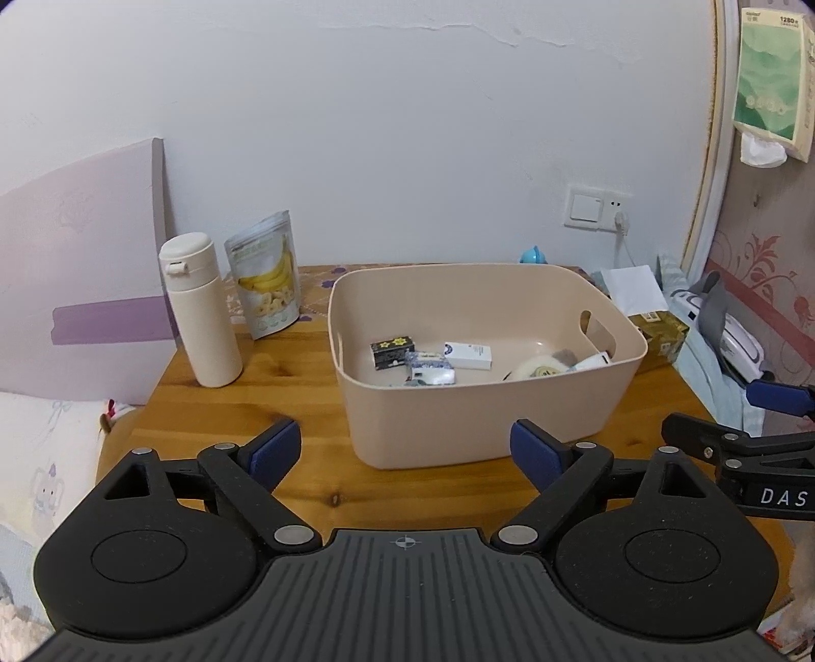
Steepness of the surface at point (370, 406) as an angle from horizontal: 85 degrees
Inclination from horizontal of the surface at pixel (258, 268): 80 degrees
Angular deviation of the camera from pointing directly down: 56 degrees
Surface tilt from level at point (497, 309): 84 degrees
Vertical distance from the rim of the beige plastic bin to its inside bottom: 11 centimeters
